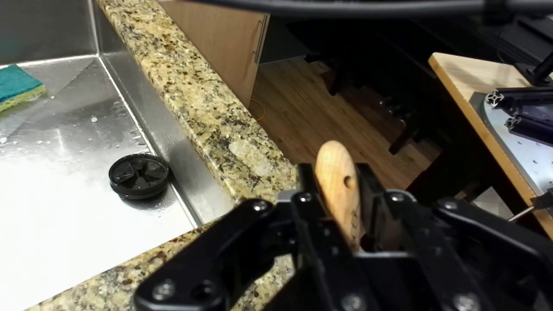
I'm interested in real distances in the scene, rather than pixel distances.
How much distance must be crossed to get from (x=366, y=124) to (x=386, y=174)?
369mm

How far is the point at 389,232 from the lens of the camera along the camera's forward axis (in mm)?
113

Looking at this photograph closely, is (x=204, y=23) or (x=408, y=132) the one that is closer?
(x=204, y=23)

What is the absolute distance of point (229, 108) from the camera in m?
0.431

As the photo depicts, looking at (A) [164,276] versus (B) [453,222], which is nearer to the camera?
(A) [164,276]

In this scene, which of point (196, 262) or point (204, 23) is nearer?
point (196, 262)

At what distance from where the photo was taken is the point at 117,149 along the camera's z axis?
1.744 ft

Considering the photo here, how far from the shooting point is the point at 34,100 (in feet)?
1.811

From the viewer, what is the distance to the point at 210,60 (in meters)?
1.160

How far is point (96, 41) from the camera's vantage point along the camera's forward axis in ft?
2.071

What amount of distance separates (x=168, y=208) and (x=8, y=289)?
0.202 metres

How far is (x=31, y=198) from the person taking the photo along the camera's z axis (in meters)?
0.449

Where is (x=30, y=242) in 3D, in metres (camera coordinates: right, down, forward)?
(-0.324, 0.112, 0.414)

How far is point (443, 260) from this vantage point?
0.084 meters

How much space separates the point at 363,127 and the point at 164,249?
1.724 meters

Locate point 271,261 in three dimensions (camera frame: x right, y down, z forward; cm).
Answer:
(-0.3, 4.1, 12.3)

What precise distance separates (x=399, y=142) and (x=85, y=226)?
1639mm

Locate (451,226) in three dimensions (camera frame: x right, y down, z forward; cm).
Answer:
(6.3, 2.5, 11.5)

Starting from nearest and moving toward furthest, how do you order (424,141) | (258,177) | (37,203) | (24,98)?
(258,177) → (37,203) → (24,98) → (424,141)

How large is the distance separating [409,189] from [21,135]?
80.8 centimetres

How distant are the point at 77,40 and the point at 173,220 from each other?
1.383 feet

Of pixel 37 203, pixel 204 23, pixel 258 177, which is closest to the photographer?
pixel 258 177

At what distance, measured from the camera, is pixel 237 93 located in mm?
1393
